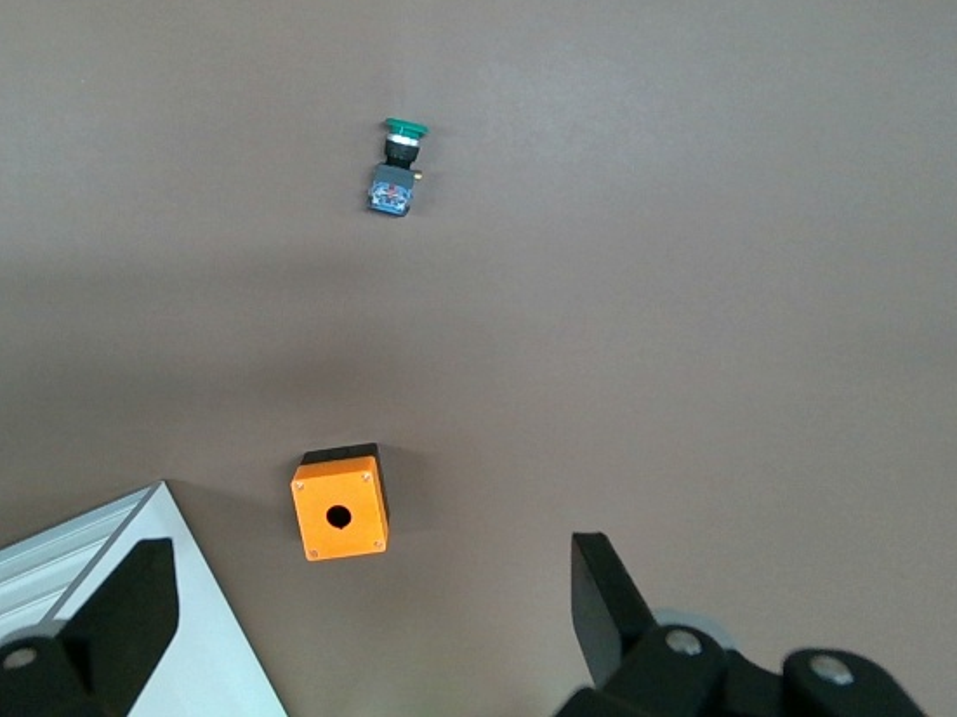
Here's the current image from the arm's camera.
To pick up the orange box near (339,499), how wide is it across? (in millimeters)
The real width of the orange box near (339,499) is roughly 79 millimeters.
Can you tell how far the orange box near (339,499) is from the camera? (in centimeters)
From the lens, the orange box near (339,499) is about 58.5 centimeters away.
